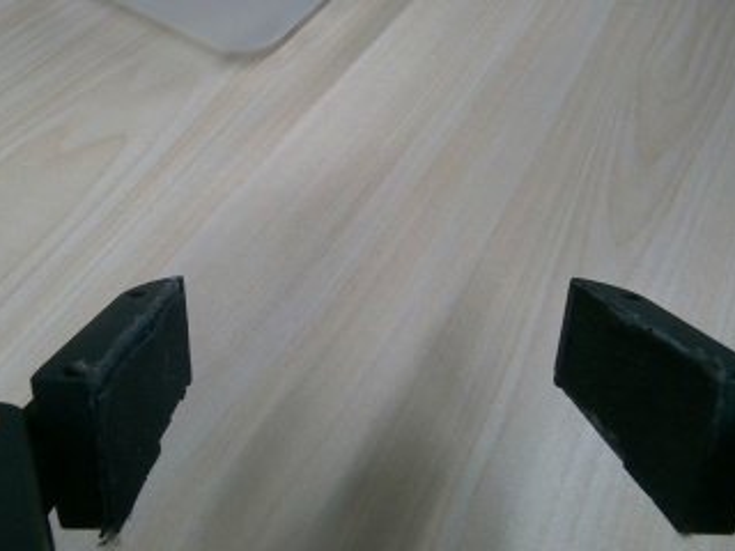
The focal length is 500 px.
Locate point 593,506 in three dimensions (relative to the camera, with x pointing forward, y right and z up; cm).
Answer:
(13.3, 5.8, -6.0)

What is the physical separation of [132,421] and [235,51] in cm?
17.2

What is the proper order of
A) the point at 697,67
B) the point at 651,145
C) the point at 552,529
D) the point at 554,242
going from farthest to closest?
1. the point at 697,67
2. the point at 651,145
3. the point at 554,242
4. the point at 552,529

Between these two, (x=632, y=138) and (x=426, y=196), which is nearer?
(x=426, y=196)

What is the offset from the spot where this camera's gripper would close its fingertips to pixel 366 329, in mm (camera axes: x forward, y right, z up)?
(36, -2, -9)

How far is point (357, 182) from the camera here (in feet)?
0.575

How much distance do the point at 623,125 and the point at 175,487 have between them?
0.665 ft

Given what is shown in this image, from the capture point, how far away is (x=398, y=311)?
153 mm

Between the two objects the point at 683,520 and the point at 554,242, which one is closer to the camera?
the point at 683,520

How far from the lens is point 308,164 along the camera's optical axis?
17.7 centimetres

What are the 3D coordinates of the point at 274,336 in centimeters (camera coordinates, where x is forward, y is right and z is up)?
(14.5, -2.8, -1.8)

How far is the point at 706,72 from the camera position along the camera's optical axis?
0.727 feet

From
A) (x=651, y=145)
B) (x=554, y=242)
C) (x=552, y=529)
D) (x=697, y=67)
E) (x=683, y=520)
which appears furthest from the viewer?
(x=697, y=67)

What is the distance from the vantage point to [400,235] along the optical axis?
6.57 inches

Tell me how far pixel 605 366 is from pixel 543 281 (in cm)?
8.6

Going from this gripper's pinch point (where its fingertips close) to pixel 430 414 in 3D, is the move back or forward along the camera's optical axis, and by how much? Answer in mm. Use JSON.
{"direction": "forward", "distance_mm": 26}

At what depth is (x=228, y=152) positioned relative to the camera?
17.6cm

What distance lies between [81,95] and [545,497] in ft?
0.676

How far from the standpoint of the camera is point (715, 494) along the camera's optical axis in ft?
0.217

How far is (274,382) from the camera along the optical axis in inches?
5.47

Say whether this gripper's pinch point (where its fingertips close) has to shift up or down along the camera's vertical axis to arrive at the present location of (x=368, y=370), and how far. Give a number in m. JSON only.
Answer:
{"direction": "down", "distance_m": 0.020}

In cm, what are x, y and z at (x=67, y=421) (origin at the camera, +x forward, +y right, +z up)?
(6.3, -4.0, -1.9)

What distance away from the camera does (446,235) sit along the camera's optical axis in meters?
0.169

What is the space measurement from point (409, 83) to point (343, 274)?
92 mm

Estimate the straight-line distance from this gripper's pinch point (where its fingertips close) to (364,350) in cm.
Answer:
3.5

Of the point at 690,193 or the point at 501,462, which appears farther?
the point at 690,193

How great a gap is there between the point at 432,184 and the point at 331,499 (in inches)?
4.25
